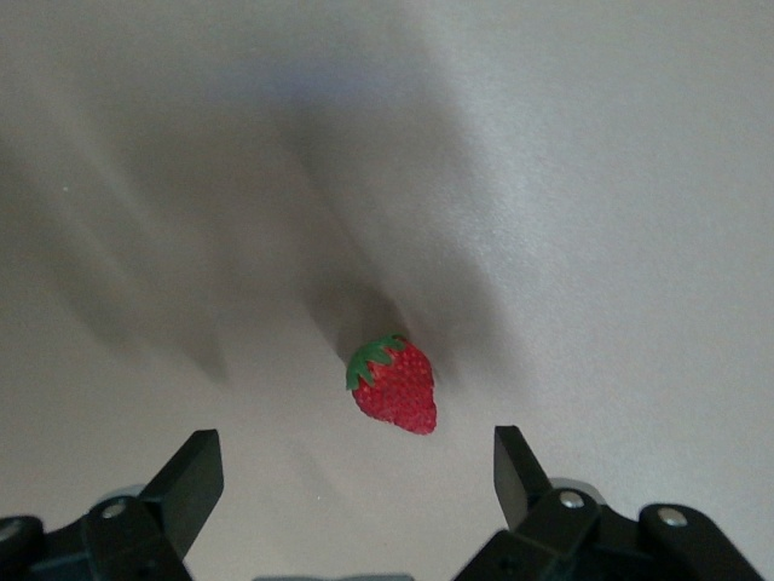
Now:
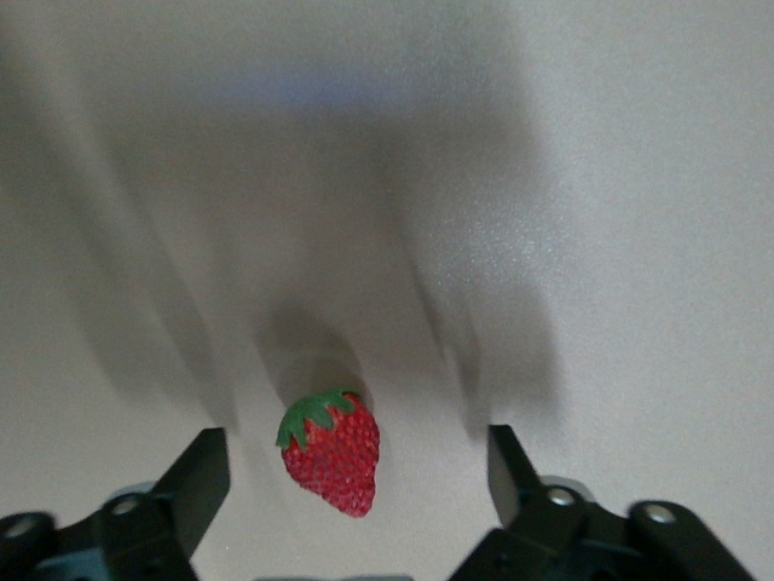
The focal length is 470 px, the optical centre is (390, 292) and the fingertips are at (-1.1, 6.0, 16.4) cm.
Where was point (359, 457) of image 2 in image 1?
[418, 383]
